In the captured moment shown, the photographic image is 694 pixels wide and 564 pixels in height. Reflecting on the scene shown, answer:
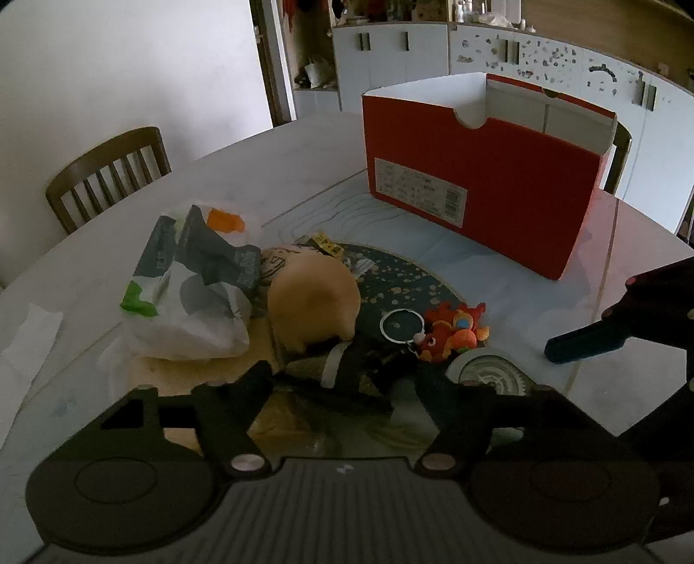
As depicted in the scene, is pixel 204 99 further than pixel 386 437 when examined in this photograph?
Yes

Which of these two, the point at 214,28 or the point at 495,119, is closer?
the point at 495,119

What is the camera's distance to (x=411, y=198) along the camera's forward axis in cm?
28.9

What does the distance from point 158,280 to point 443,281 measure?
0.188 metres

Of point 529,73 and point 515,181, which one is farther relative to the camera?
point 529,73

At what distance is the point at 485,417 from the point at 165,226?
18.6 centimetres

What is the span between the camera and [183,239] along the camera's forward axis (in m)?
0.167

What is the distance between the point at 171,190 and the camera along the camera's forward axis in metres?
0.414

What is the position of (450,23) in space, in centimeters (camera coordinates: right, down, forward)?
(63.9, -159.0, 138.4)

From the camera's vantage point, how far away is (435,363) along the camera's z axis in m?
0.179

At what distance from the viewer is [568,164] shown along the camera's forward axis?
0.162 m

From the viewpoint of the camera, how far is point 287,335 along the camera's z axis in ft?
0.507

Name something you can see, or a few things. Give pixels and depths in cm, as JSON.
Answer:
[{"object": "tan plush", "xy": [312, 300], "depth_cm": 15.1}]

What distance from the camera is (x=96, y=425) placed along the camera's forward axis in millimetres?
61

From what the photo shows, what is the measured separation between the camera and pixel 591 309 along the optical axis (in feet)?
0.641

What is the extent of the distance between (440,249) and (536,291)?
0.087 meters

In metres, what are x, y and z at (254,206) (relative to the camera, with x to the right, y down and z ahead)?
(-0.098, -0.091, 0.341)

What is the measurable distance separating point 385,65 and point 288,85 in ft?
3.696
